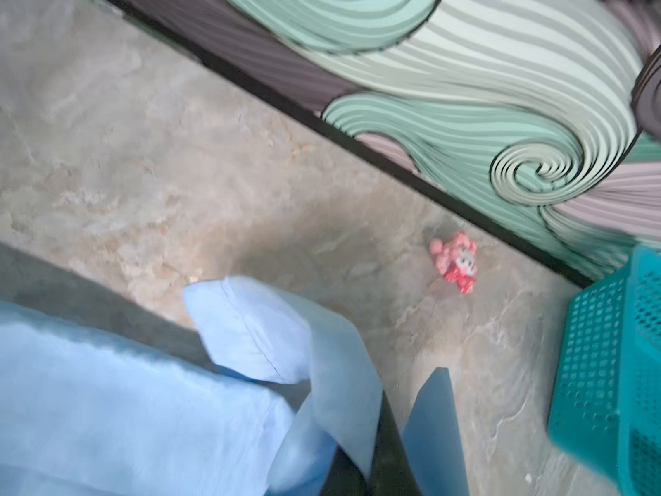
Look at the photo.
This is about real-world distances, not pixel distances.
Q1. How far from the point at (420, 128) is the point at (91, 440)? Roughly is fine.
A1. ~16 in

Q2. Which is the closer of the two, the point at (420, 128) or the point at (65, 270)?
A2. The point at (65, 270)

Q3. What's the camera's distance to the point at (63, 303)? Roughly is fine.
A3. ~10 in

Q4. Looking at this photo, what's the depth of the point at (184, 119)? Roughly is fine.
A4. ~13 in

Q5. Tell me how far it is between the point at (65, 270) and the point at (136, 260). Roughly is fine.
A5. ~2 in

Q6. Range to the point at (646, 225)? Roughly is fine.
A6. ~12 in

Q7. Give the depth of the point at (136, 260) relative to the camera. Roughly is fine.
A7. ~11 in

